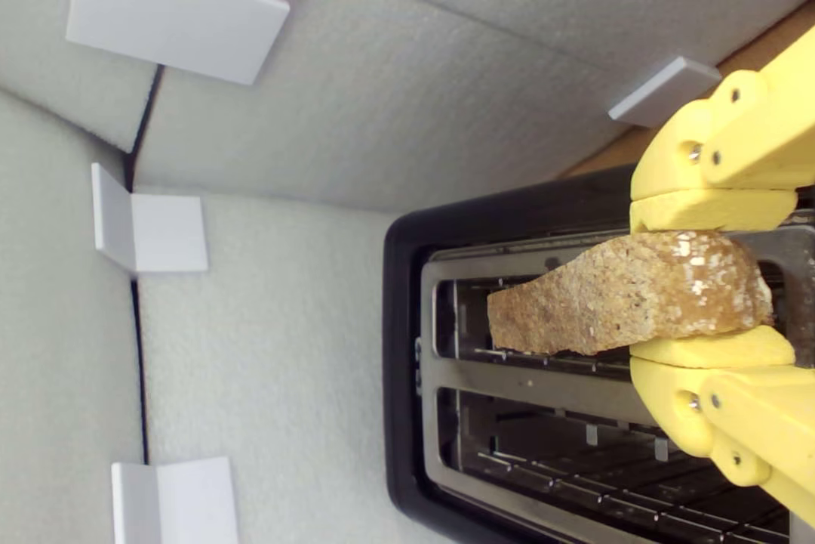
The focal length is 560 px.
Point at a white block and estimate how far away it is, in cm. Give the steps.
Position in the image: (205, 36)
Edge pixels: (76, 42), (272, 42)
Apparent size = 272 - 76 = 196 px
Real size ≈ 12.7 cm
Distance = focal length · real size / apparent size = 560 · 12.7 / 196 = 36.3 cm
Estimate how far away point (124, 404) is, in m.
0.414
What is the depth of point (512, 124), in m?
0.529
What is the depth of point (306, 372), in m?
0.517
